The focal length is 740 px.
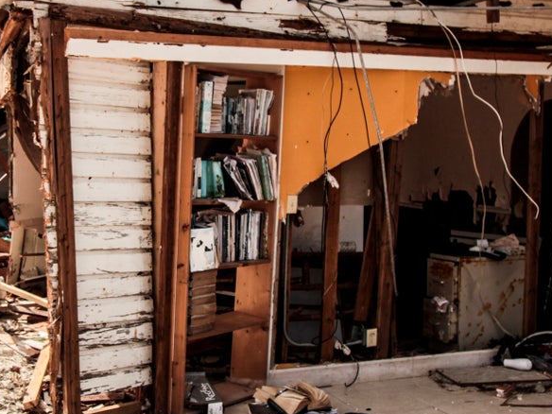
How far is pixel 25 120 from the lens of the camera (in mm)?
8312

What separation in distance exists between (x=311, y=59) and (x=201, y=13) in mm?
1026

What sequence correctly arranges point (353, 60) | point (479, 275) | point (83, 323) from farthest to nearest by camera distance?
point (479, 275), point (353, 60), point (83, 323)

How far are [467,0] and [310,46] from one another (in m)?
1.86

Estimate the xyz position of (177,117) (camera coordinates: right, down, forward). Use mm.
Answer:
(-751, -680, 5548)

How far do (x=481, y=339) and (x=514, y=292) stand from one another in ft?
1.97

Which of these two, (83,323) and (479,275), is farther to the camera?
(479,275)

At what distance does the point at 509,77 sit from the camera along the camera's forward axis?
8021 mm

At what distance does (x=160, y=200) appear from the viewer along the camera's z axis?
5.57 meters

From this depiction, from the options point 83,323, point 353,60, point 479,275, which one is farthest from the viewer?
point 479,275

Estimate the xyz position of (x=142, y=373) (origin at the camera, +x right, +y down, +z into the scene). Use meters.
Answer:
(-1.04, 1.29, 5.71)

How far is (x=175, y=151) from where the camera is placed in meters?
5.55

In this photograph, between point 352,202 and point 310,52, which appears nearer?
point 310,52

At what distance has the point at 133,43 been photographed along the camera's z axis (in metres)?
5.36

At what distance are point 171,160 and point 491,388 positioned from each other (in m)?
3.64

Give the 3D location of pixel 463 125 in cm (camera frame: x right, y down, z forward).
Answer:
(221, -100, 930)

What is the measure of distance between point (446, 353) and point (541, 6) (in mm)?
3462

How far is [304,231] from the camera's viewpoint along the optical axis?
758cm

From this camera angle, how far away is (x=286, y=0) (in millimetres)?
6265

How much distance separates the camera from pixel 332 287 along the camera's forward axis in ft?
23.4

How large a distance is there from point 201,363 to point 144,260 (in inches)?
59.3

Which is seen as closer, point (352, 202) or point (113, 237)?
point (113, 237)

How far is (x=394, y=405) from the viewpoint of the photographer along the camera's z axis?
6507mm
